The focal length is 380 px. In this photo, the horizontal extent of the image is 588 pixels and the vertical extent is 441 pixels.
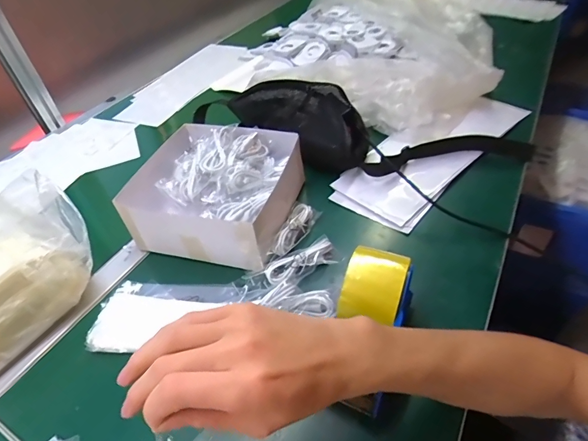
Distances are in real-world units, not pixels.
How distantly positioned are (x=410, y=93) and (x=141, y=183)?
48.1cm

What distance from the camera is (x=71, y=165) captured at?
2.374 feet

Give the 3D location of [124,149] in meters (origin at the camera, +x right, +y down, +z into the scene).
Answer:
(-0.342, -0.144, 0.762)

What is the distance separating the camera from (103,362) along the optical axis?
1.413ft

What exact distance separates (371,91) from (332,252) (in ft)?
1.188

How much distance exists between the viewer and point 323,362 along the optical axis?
9.54 inches

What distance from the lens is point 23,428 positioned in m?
0.393

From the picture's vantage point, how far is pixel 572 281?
1097mm

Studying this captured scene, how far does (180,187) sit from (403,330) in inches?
14.41

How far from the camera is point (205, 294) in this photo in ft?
1.620

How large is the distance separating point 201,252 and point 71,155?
432 millimetres

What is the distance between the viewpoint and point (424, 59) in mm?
799

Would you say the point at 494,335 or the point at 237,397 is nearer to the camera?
the point at 237,397

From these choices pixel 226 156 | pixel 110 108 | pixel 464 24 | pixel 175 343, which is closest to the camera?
pixel 175 343

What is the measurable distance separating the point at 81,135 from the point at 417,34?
2.558ft

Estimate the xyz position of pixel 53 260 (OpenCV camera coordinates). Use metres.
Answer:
(-0.278, 0.046, 0.437)

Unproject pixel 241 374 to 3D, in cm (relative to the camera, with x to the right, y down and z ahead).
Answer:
(-2.9, 8.5, 20.7)

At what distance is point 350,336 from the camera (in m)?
0.264

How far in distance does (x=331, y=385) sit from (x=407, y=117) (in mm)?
567

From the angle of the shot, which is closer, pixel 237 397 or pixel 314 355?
pixel 237 397

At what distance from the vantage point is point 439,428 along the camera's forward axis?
1.109ft

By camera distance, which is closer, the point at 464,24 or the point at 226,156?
the point at 226,156

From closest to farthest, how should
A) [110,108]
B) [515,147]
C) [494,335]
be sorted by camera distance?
1. [494,335]
2. [515,147]
3. [110,108]
